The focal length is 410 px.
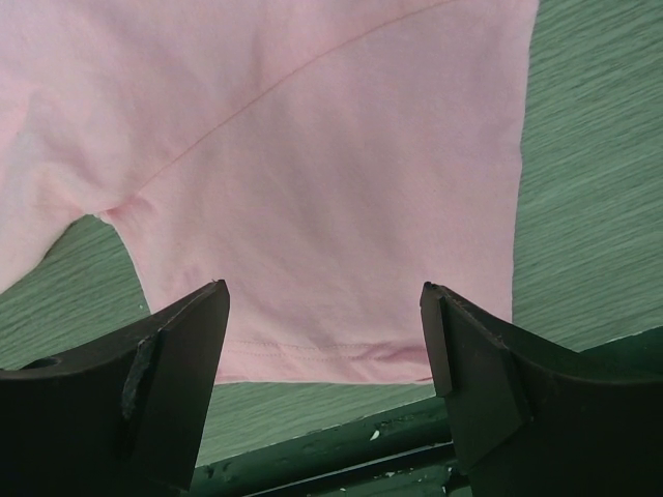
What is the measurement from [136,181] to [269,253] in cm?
7.2

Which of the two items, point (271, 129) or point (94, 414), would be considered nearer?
point (94, 414)

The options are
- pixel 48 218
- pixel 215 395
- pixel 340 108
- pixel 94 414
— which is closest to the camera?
pixel 94 414

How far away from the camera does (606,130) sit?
16.9 centimetres

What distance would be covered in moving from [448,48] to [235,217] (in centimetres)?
12.0

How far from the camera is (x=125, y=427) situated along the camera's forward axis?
0.078 metres

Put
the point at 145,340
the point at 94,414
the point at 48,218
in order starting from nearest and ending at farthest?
1. the point at 94,414
2. the point at 145,340
3. the point at 48,218

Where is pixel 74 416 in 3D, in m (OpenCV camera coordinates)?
(-0.041, 0.026, 0.063)

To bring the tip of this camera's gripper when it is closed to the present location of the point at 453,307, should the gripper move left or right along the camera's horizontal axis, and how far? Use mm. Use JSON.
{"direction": "right", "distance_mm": 39}

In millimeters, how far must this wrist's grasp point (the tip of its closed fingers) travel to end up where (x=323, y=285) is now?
52

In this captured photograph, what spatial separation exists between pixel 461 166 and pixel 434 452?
0.540ft

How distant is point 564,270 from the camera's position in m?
0.189

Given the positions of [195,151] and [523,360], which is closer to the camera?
[523,360]

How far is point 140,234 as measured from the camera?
20.1cm

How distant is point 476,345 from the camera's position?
0.333 ft

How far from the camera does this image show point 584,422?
0.190ft

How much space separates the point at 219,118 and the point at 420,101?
3.50 inches

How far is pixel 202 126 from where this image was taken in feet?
0.601

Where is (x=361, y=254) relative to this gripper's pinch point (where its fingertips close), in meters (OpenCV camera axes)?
(0.016, -0.015, 0.046)

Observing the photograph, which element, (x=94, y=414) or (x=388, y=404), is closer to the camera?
(x=94, y=414)

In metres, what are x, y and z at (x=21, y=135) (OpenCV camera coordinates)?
(-0.148, -0.054, 0.191)

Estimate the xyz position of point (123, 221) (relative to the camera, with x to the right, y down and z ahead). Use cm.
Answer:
(-10.4, -1.3, 19.9)

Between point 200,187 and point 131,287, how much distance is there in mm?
70

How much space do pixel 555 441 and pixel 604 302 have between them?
157 mm

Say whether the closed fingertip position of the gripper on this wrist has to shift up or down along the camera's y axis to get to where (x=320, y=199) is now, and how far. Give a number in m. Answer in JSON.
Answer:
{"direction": "up", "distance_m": 0.041}

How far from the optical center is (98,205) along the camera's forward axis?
0.652ft

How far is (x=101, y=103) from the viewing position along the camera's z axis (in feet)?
0.601
